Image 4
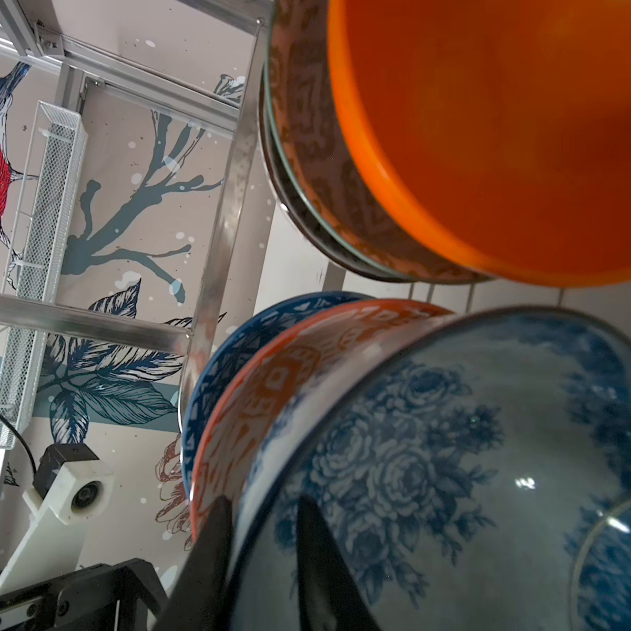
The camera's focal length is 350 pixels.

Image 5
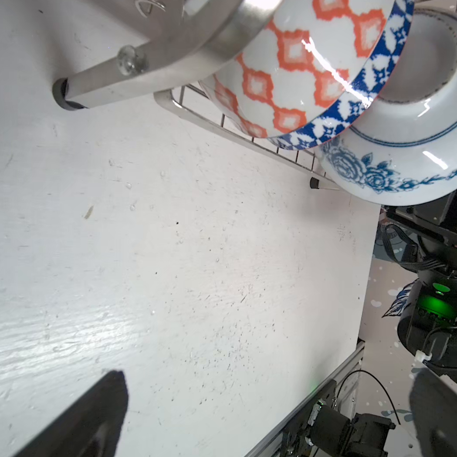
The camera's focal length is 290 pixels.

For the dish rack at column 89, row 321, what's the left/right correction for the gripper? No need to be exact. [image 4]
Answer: left by 8 centimetres
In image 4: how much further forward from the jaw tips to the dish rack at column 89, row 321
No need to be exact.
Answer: approx. 9 centimetres
